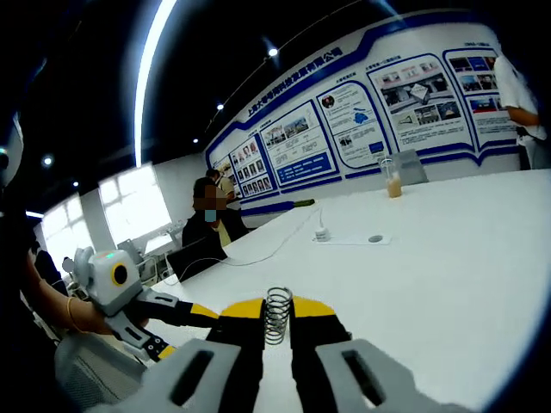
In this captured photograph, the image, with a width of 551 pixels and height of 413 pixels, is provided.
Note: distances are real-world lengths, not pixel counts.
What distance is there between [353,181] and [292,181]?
1.062 meters

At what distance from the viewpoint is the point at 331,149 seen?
2.221 metres

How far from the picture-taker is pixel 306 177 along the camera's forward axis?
2706 mm

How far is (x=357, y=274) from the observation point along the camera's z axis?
1.094 feet

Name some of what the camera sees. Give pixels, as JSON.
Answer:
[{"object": "spring", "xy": [275, 316]}]

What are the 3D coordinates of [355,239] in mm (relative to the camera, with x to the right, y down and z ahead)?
(222, 77, 483)

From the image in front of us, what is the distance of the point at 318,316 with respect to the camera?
0.263ft

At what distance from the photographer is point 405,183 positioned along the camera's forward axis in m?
1.339

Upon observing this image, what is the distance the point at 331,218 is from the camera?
0.753 metres

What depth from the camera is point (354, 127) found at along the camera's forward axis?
188.0 cm

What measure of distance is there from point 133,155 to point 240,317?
5.165 m

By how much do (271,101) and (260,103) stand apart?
0.897 ft

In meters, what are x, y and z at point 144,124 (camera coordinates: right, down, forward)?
(-2.670, -1.758, 2.531)

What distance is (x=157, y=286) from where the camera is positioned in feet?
1.927

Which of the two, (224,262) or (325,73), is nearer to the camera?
(224,262)

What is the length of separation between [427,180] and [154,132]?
4696 mm

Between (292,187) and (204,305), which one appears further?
(292,187)
